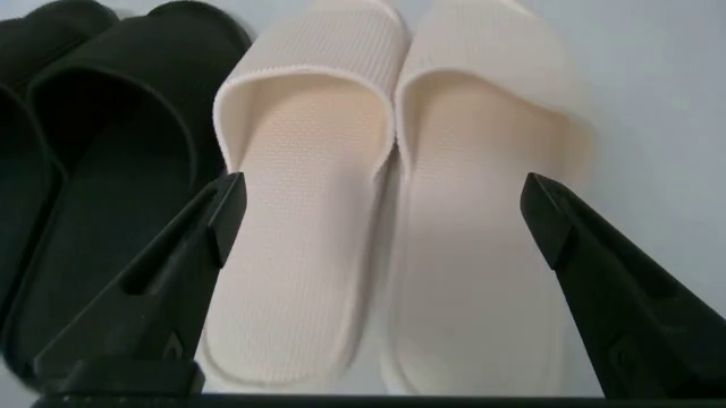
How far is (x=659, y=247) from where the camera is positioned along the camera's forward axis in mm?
202

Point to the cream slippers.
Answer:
(306, 228)

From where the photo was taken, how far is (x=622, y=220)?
0.206 m

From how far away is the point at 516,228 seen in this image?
7.54 inches

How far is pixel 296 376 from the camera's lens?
0.577 ft

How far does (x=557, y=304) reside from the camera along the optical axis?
18.0 cm

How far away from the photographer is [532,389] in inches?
6.48
